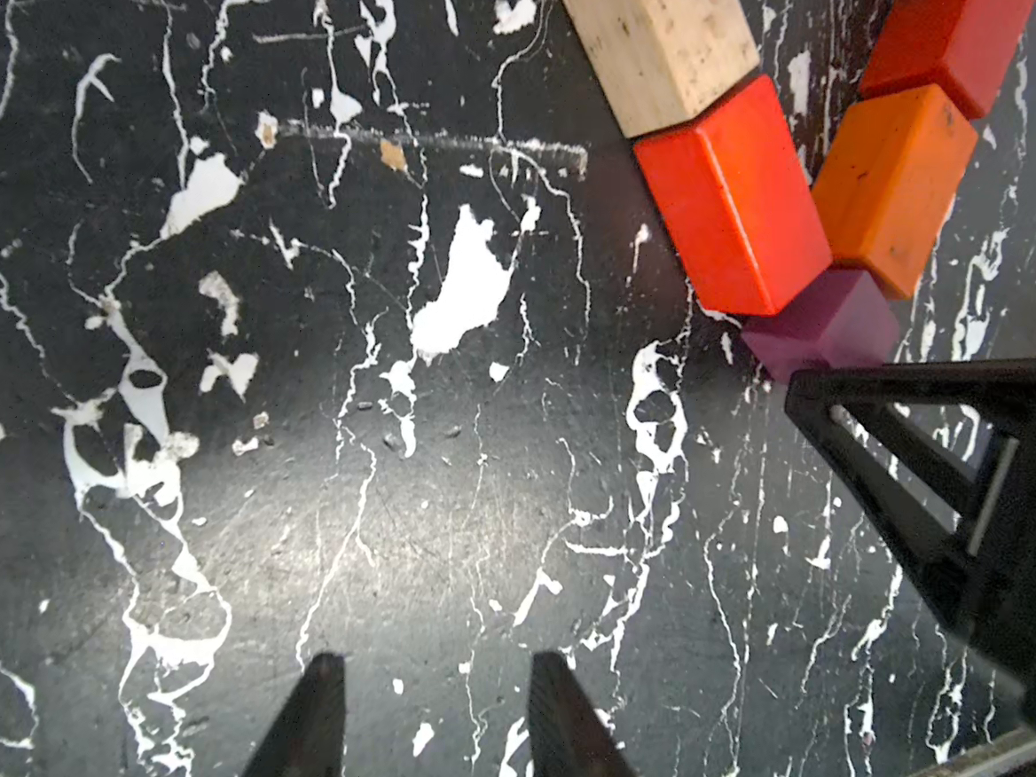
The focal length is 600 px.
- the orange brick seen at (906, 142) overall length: 6.1 cm
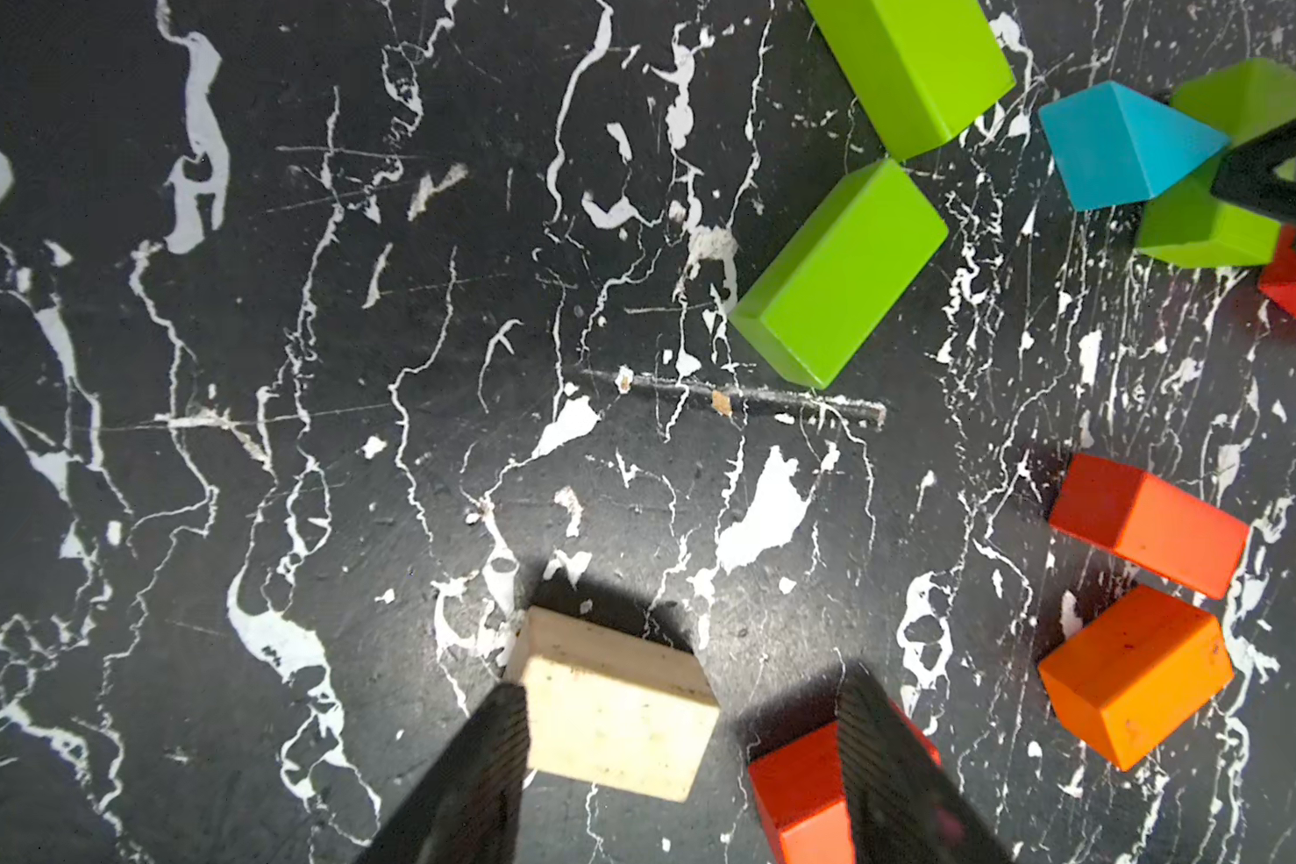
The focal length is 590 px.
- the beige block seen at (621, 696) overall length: 6.0 cm
